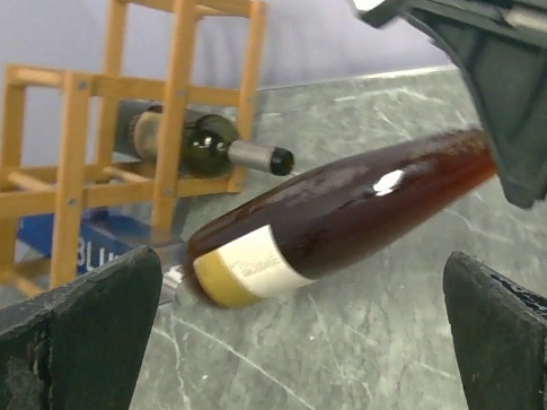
Question: After trading the spots of the wine bottle @ (217, 149) and the dark bottle @ (333, 216), which way would the dark bottle @ (333, 216) have moved in the picture, right or left?
Answer: Left

Question: Seen from the wrist camera, if the wine bottle @ (217, 149) were carried over to a box held by the gripper, which way would the wine bottle @ (217, 149) move, left or right?
Answer: Right

Question: In a depth map where nearer surfaces are rendered brighter, which of the dark bottle @ (333, 216) or the wine bottle @ (217, 149) would appear darker?
Answer: The wine bottle

Question: Which of the wine bottle @ (217, 149) or the dark bottle @ (333, 216) could the wrist camera touch with a longer straight move?
Answer: The wine bottle

